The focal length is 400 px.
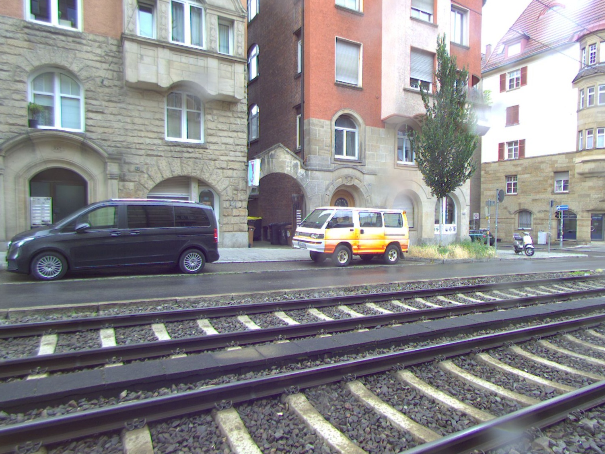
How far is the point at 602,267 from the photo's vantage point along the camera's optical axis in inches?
530

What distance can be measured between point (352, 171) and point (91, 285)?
12.6 meters

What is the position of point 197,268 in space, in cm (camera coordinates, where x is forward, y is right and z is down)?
(1101, -288, 110)

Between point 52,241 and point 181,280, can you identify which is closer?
point 52,241

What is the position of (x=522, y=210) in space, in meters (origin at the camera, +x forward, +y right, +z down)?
(36.99, 21.02, -1.53)

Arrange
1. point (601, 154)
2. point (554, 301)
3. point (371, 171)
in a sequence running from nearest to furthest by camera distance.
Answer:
point (554, 301) → point (371, 171) → point (601, 154)

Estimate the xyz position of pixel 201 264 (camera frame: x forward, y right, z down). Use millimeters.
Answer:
(12187, -3055, 1085)

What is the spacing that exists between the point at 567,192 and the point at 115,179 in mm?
34775

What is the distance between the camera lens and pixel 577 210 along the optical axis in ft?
106

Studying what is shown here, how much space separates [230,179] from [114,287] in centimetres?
721

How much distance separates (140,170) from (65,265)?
5695 mm

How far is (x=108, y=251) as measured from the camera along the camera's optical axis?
9865mm

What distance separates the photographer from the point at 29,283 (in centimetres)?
882

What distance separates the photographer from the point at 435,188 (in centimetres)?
1703

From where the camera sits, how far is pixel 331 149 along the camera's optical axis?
725 inches

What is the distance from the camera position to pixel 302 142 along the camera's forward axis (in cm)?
1823

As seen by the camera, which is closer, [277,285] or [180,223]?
[277,285]

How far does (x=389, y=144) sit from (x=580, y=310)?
14.0m

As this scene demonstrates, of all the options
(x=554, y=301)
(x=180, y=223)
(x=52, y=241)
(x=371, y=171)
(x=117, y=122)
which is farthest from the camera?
(x=371, y=171)

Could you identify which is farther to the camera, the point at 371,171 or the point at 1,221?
the point at 371,171

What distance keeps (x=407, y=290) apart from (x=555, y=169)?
33.1 metres

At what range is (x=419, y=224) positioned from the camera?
21.4 meters

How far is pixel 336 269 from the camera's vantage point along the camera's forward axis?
510 inches
